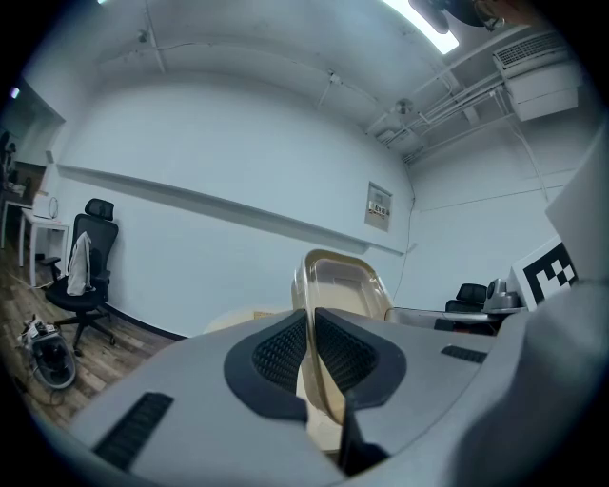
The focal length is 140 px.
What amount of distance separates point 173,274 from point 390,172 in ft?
9.38

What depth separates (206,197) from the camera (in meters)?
1.11

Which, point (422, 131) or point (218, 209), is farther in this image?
point (422, 131)

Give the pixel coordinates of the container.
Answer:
(337, 285)

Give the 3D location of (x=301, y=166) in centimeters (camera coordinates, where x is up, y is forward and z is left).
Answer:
(73.4, 132.4, 4.0)

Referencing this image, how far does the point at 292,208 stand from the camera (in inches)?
50.68

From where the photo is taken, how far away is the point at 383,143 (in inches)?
69.37

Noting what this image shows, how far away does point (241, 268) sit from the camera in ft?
4.09

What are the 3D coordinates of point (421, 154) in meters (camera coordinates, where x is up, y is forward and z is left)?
(1.356, 1.677, -1.809)

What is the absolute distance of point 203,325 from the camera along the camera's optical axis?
1.09 meters

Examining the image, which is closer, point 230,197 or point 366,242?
point 230,197

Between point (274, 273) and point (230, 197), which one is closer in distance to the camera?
point (230, 197)

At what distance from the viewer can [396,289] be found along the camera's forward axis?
1.75 m

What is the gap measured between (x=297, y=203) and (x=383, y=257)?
1.29 meters

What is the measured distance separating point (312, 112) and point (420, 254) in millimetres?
2271

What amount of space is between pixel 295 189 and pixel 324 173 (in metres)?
0.39

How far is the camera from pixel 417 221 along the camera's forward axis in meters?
1.77

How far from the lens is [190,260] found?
1.09 meters
